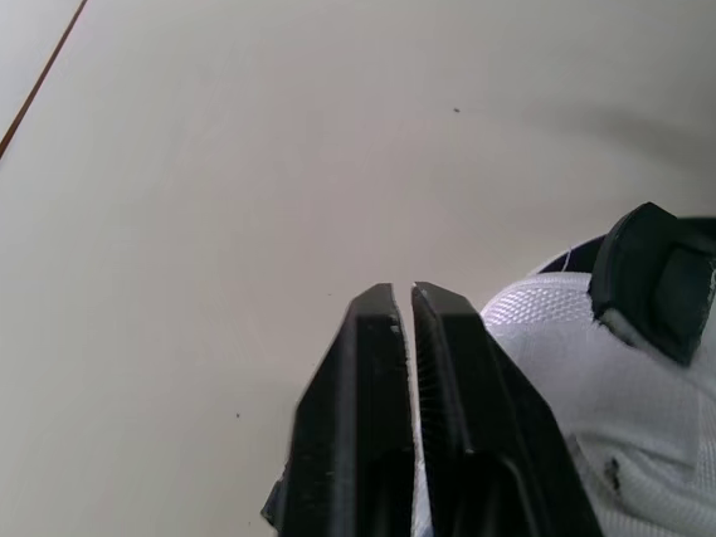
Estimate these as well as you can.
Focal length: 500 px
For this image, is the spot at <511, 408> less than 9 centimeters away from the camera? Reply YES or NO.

YES

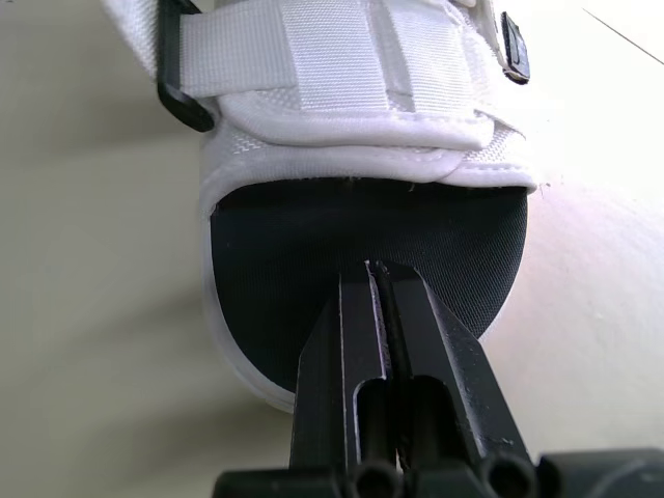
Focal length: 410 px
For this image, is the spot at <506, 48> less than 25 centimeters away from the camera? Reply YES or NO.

YES

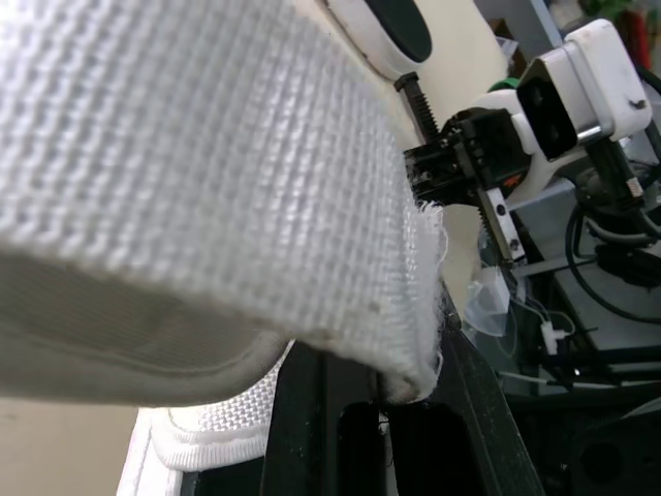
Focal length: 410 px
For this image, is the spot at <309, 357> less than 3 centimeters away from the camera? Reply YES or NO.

NO

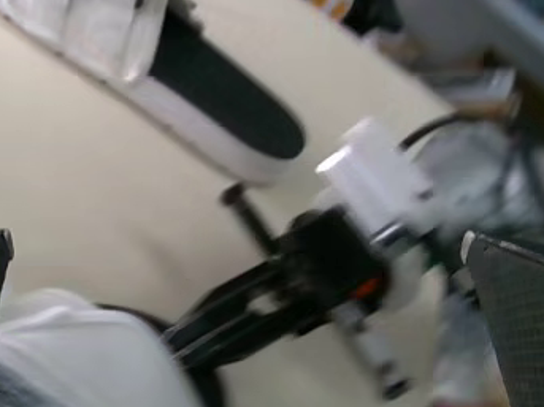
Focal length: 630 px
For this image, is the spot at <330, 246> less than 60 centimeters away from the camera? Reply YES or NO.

YES

